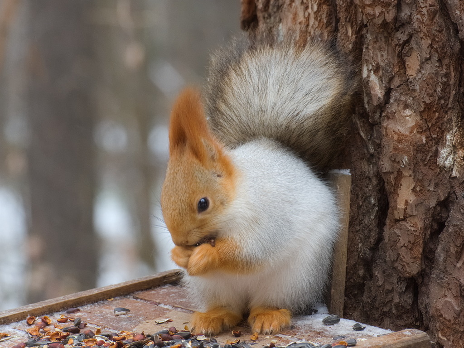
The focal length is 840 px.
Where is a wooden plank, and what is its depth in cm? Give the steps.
Location: (340, 244)
Opposite edges: (336, 313), (343, 173)
Size in the image = sqrt((343 - 336)^2 + (313 - 173)^2) = 140 px
Real size ≈ 9.3 cm
Distance = focal length * real size / size in the image = 840 * 9.3 / 140 = 55.8 cm
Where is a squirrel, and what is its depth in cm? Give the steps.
Location: (256, 181)
Opposite edges: (233, 326), (279, 38)
Size in the image = sqrt((279 - 233)^2 + (326 - 38)^2) = 292 px
Real size ≈ 18.6 cm
Distance = focal length * real size / size in the image = 840 * 18.6 / 292 = 53.5 cm
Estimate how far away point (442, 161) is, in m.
0.514
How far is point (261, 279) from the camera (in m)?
0.535
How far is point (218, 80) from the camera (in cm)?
59.3
